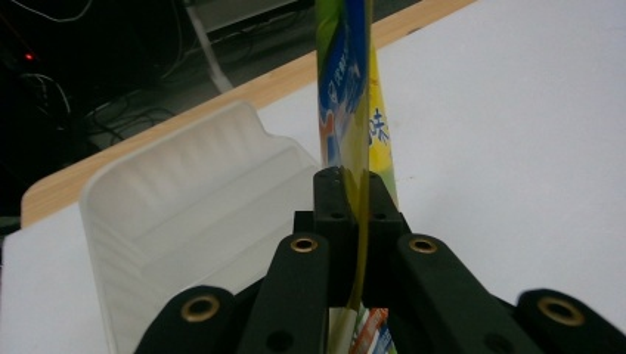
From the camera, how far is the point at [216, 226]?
0.262 m
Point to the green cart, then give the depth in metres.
No green cart in this image
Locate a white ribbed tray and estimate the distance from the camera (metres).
[183, 205], 0.251 m
